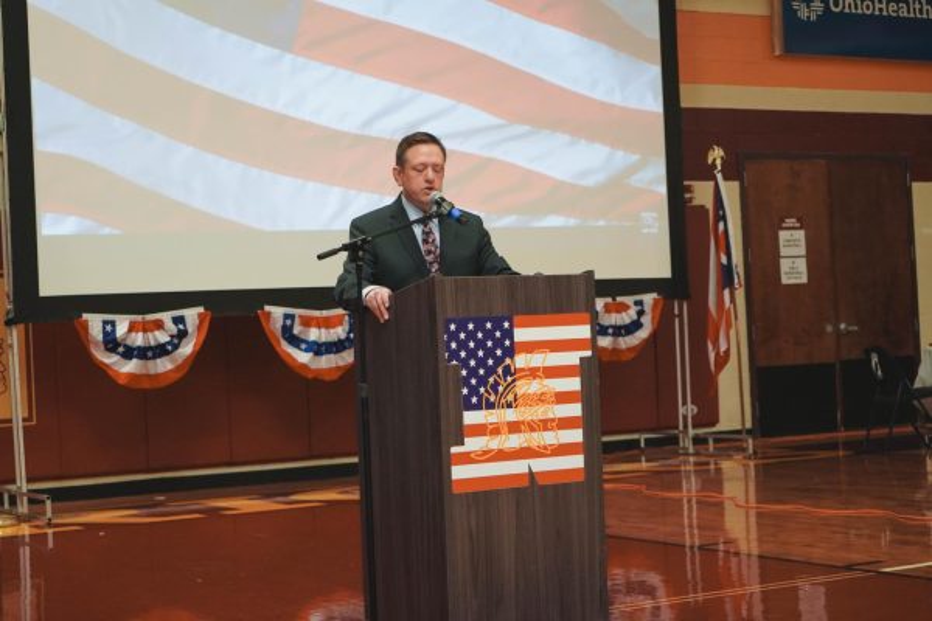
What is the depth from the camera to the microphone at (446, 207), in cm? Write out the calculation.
Edge pixels: (431, 195), (464, 220)
Physical span parallel to the image plane ≈ 9.9 cm
Span in the image = √((464 − 431)² + (220 − 195)²) = 41 px
Focal length ≈ 1420 px
Depth = focal length × physical span ÷ span in the image = 1420 × 9.9 ÷ 41 = 342.9 cm
